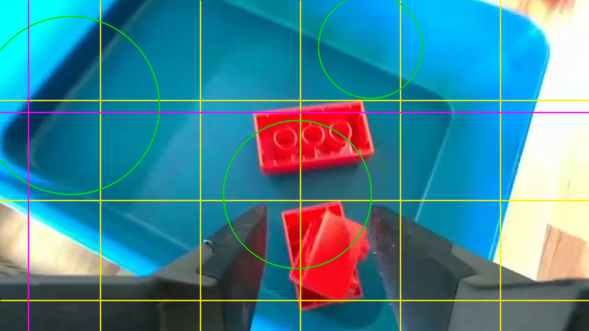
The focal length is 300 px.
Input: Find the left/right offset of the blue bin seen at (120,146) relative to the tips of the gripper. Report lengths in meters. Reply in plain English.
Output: The lateral move that lines the hand up with the blue bin seen at (120,146) is 0.122 m to the left.
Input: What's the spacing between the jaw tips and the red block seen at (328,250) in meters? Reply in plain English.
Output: The distance from the fingertips to the red block seen at (328,250) is 0.024 m.
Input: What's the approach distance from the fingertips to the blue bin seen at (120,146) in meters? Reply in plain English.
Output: The forward distance from the fingertips along the gripper's pointing direction to the blue bin seen at (120,146) is 0.084 m.
